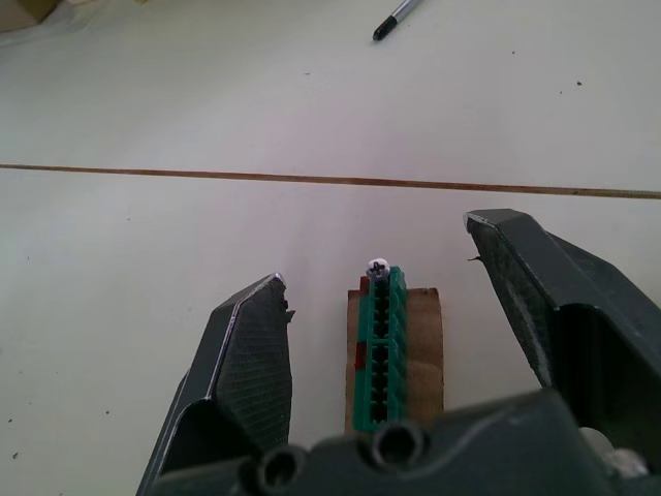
Tell which is farther away: the green terminal block @ (380,345) or the spot at (397,218). Tell me briefly.

The spot at (397,218) is further.

Camera distance of the spot at (539,378)? Tell me briefly.

That's 7.4cm.

need distance the green terminal block @ (380,345) to the spot at (399,151)
Tell me briefly.

approx 7.8cm

What's the camera's distance to the spot at (399,151)? Tell me briefly.

Roughly 15.2cm from the viewpoint.

